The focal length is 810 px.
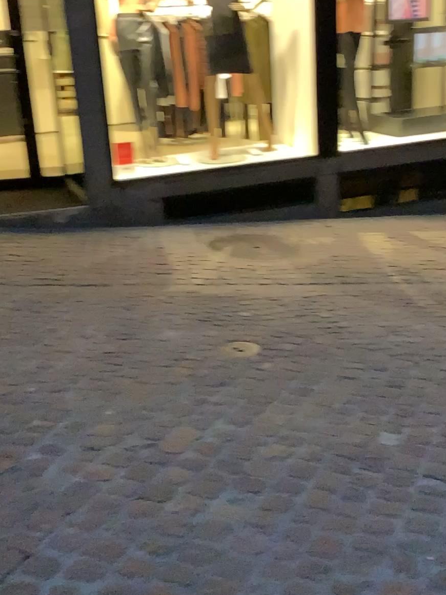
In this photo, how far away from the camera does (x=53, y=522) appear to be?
2.32 meters

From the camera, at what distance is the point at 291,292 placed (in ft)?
15.5

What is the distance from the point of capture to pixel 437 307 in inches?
179

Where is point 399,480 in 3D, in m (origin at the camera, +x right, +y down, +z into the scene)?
(0.55, 0.57, 2.58)

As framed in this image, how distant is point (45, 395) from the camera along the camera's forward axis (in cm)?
317

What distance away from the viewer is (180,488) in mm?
2514

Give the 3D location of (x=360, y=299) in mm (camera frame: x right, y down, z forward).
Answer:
(784, 13, 4639)

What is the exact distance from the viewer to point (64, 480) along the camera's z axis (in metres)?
2.54

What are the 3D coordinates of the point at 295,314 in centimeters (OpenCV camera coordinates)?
(38, 9, 429)

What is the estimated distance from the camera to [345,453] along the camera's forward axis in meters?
2.75

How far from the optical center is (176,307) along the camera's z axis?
14.4ft

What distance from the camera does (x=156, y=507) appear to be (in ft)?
7.89
